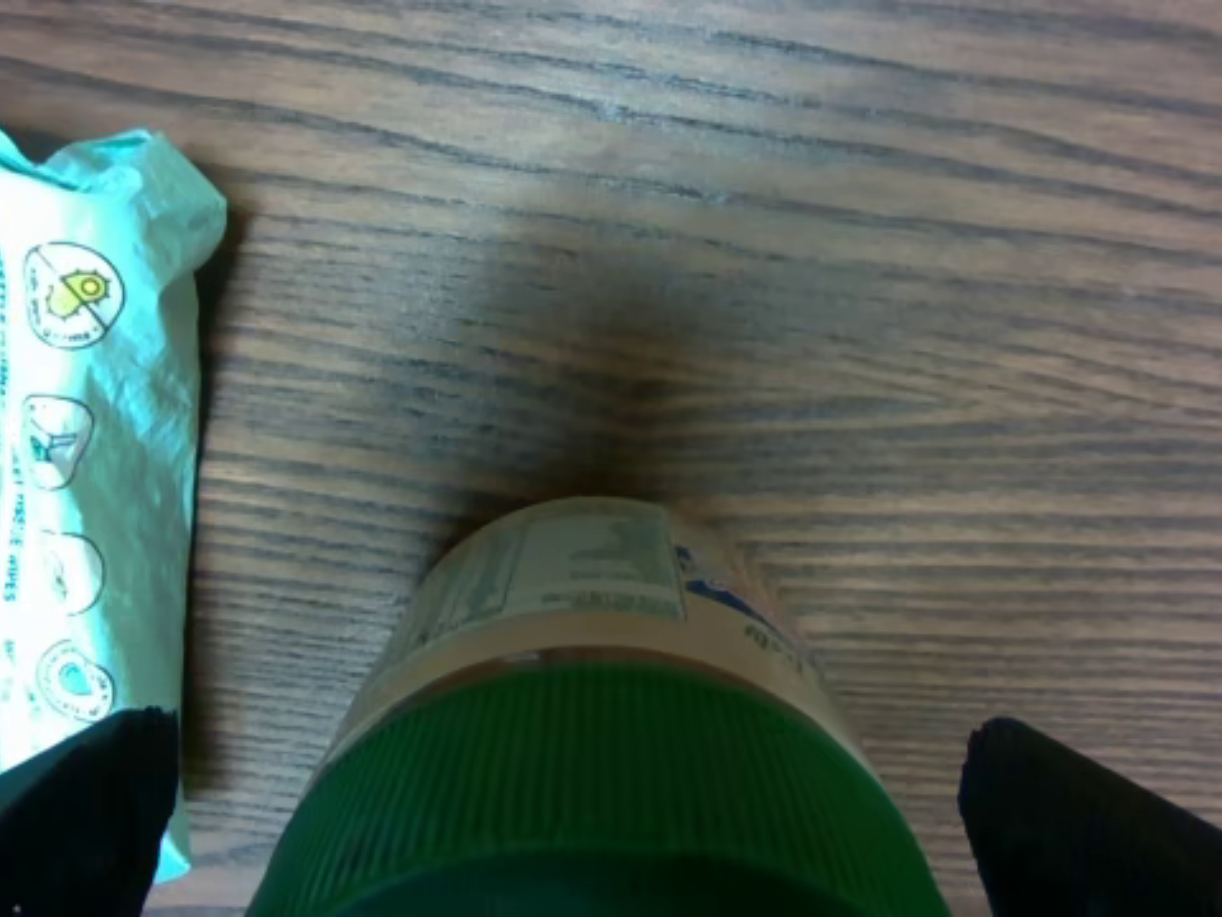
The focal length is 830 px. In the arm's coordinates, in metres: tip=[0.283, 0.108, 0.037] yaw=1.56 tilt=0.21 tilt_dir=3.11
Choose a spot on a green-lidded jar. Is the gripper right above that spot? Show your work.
Green-lidded jar: at (594, 762)
Going straight down, the gripper lands at: (572, 605)
Error right in the picture ≈ 0.002 m
Error up in the picture ≈ 0.019 m, ignoring height (the point only appears below the landing spot because of the viewpoint)
Picture right, in the arm's axes = (cos(yaw), sin(yaw)) = (cos(1.56), sin(1.56)) = (0.011, 1.000)
Picture up, in the arm's axes = (-sin(yaw), cos(yaw)) = (-1.000, 0.011)
Move = error right * picture right + error up * picture up = 0.002 * (0.011, 1.000) + 0.019 * (-1.000, 0.011) = (-0.019, 0.002) m
New position = tip + move = (0.283, 0.108) + (-0.019, 0.002) = (0.264, 0.110) m
Length of the move = sqrt((-0.019)^2 + 0.002^2) = 0.019 m
Lined up (within 0.02 m)? 0.019 < 0.02, so yes
